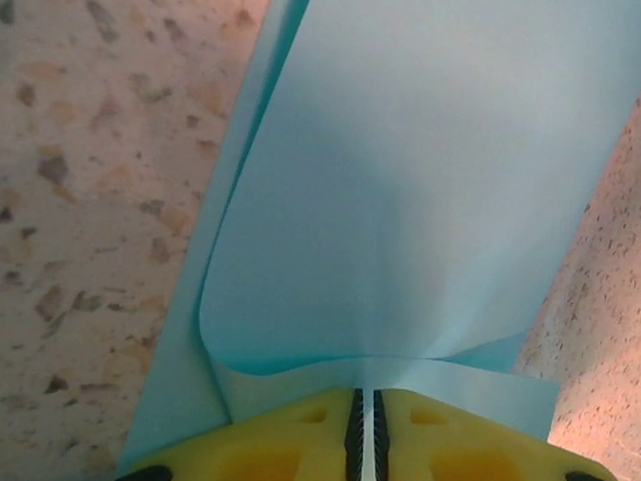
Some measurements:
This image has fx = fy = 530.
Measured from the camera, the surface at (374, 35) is 70 mm away.
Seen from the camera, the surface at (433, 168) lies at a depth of 87 mm.
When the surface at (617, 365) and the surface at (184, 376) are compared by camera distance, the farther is the surface at (617, 365).
